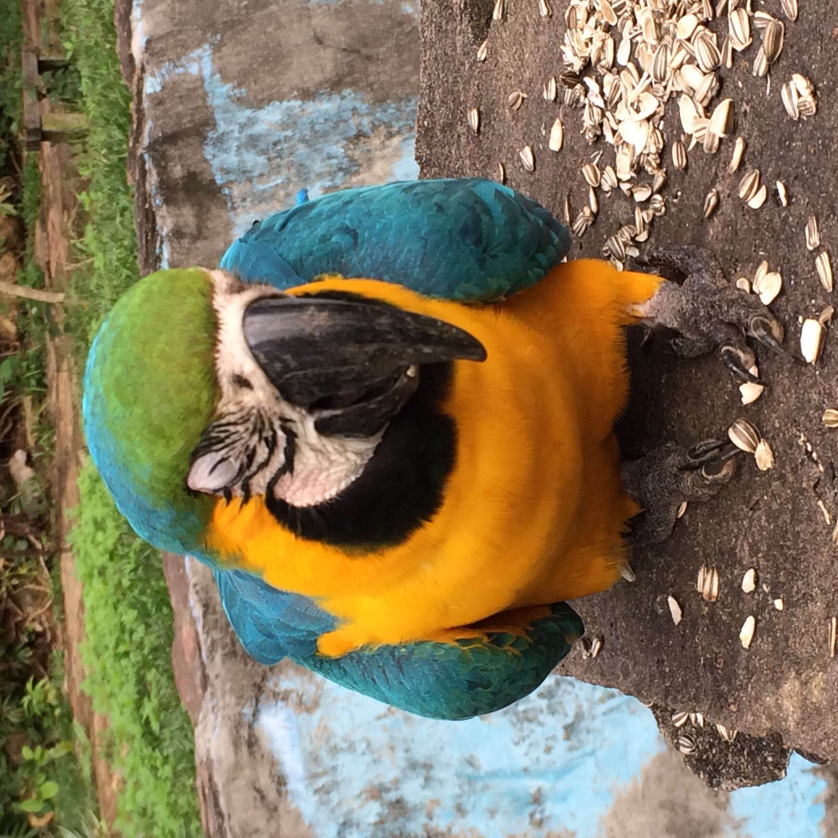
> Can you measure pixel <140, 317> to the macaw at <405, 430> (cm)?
9.9
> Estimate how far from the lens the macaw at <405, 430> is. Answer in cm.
46.4
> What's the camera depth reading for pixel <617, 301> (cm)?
55.0
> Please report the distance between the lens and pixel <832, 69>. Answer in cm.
45.9
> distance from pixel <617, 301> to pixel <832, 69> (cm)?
13.1
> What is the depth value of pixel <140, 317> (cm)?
45.5
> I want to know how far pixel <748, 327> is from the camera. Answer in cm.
49.9
